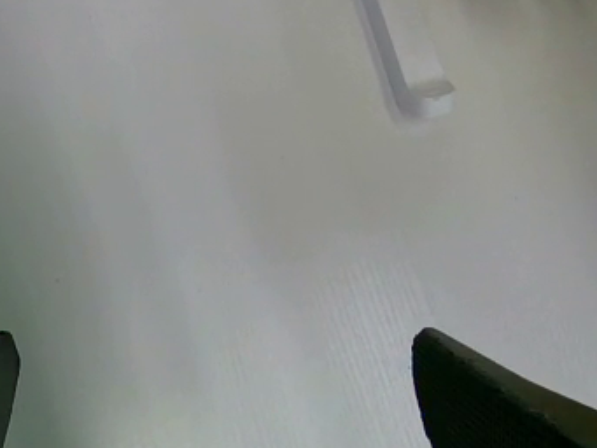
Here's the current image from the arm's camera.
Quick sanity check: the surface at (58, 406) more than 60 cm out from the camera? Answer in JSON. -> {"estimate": false}
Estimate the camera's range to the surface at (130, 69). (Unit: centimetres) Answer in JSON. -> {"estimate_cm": 43.2}
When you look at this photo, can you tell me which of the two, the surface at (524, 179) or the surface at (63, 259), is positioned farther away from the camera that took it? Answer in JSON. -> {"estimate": "surface at (524, 179)"}
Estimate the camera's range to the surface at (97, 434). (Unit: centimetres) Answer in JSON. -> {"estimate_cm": 38.7}
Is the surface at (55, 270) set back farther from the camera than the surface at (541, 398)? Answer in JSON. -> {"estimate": true}
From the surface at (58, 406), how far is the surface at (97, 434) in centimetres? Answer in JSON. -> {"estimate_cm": 2.8}
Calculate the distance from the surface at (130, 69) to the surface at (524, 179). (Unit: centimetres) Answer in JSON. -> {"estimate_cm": 28.0}
